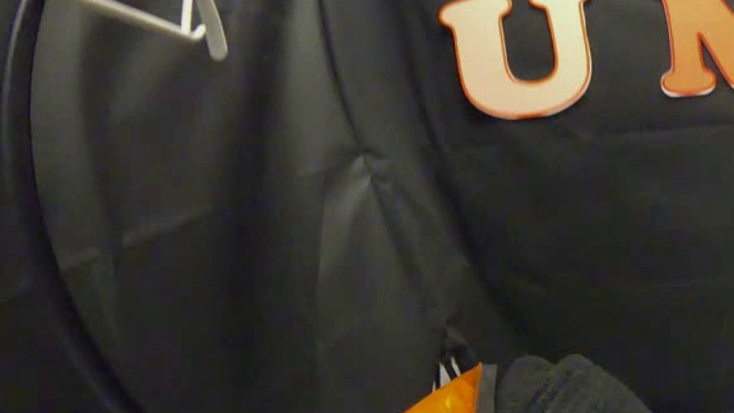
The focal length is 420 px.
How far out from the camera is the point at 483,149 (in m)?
0.845

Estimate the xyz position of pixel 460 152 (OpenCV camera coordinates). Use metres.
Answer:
(0.206, -0.137, 0.882)

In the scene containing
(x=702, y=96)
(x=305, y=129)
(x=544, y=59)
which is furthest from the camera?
(x=305, y=129)

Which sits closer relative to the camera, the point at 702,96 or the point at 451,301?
the point at 702,96

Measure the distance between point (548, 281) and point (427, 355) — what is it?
1.203ft

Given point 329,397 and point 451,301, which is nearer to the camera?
point 329,397

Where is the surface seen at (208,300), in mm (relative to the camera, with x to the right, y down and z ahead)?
(-259, 163, 596)

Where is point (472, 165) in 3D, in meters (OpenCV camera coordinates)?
(0.231, -0.104, 0.874)

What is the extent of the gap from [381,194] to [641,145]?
57.8cm

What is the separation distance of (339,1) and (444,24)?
0.913ft

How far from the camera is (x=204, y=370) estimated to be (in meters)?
0.550

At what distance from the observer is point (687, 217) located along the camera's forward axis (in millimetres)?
614

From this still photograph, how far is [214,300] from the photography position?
606 mm

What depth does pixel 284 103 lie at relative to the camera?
806 millimetres

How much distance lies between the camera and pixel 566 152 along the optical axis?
0.734 m

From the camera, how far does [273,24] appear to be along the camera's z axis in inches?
30.98

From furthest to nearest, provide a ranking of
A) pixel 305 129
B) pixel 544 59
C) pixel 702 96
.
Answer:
pixel 305 129 → pixel 544 59 → pixel 702 96

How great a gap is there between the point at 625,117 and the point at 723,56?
0.256m

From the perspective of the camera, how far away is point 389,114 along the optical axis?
91.3 cm

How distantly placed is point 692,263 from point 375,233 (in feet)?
2.284

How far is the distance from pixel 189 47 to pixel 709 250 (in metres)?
1.080

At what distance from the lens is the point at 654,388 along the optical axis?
0.726 meters

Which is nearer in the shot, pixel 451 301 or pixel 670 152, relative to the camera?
pixel 670 152
